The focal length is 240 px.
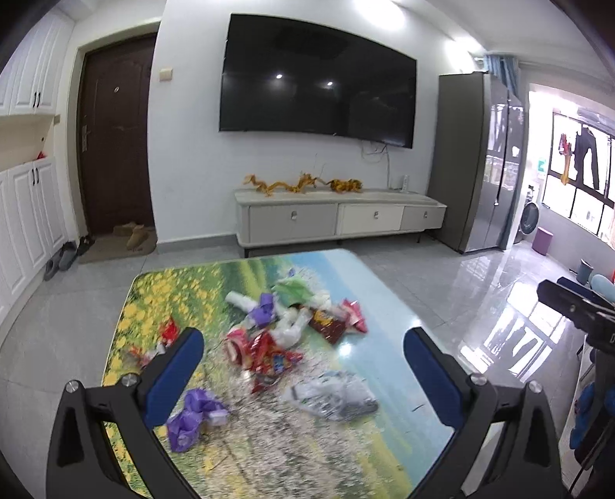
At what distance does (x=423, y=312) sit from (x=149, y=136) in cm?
194.9

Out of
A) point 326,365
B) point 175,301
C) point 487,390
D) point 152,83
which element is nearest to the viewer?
point 487,390

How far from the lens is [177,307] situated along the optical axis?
0.404 m

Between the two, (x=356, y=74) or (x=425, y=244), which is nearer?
(x=356, y=74)

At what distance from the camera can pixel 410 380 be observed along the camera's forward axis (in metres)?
0.295

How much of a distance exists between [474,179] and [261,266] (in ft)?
6.539

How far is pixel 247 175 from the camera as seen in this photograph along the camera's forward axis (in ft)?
4.531

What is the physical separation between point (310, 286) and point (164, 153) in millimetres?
1365

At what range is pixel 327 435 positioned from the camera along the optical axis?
22.0 cm

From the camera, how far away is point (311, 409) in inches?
9.71

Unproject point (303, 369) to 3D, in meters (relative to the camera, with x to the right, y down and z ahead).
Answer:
(-0.006, 0.173, 0.313)

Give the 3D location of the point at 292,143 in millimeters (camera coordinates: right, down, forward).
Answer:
(-100, -730, 1520)

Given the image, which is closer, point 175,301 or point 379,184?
point 175,301

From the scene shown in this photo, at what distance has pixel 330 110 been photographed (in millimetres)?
1444

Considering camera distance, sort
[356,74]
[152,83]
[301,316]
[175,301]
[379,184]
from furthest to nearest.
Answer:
1. [379,184]
2. [356,74]
3. [152,83]
4. [175,301]
5. [301,316]

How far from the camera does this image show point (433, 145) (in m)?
1.975

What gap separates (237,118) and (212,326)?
1312 mm

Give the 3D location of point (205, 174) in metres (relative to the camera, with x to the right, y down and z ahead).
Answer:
(-0.658, -0.494, 1.402)

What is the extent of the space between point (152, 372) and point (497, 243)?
3.059 meters

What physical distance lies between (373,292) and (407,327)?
118 millimetres

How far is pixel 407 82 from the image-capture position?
150.5cm

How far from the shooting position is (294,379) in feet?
0.971

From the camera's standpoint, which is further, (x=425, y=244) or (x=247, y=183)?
(x=425, y=244)
